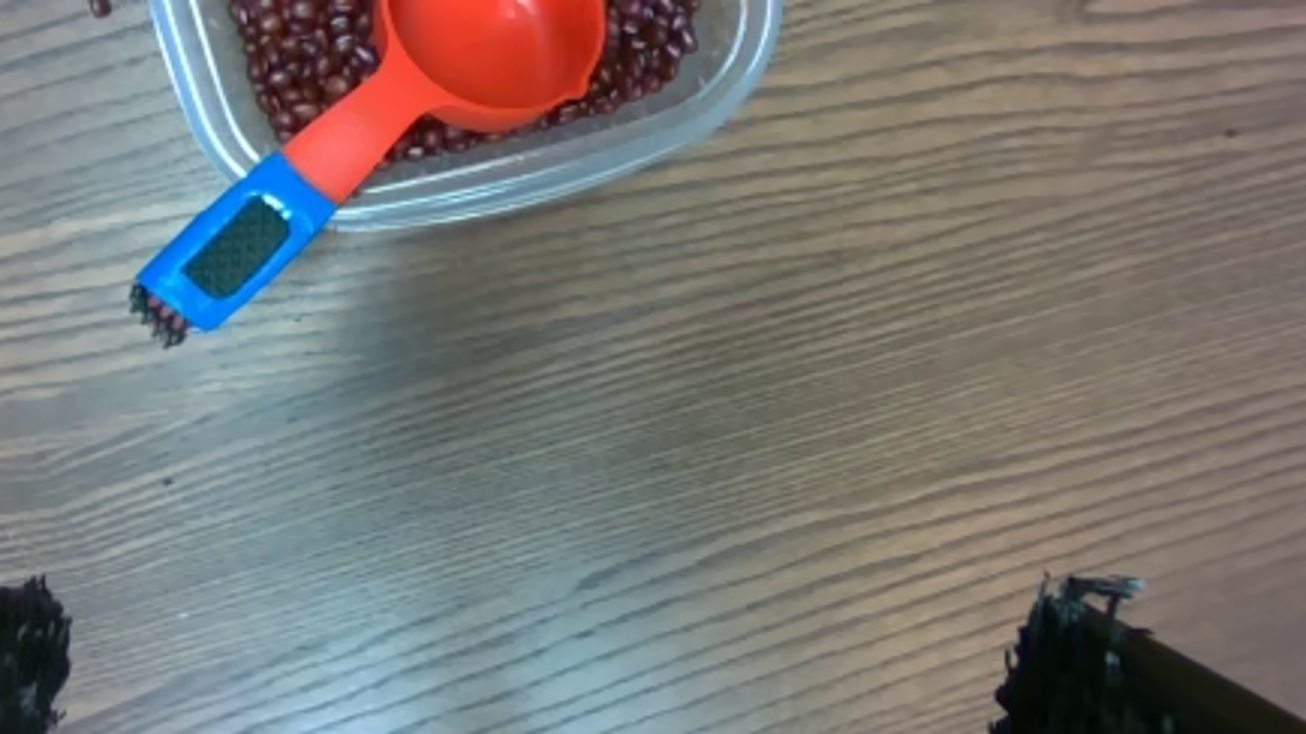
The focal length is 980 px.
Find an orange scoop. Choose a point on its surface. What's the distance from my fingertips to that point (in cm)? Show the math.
Where the fingertips would meet: at (543, 642), depth ≈ 9.5 cm
Orange scoop: at (488, 13), depth ≈ 27.3 cm
Forward = object depth − fingertip depth = 27.3 − 9.5 = 17.8 cm
Right of the fingertips ≈ -1.6 cm
Down from the fingertips ≈ -11.0 cm
Distance = √(forward² + right² + down²) = √(17.8² + (-1.6)² + (-11.0)²) = 21.0 cm
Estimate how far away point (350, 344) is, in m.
0.333
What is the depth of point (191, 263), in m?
0.233
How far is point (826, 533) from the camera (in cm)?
36.7
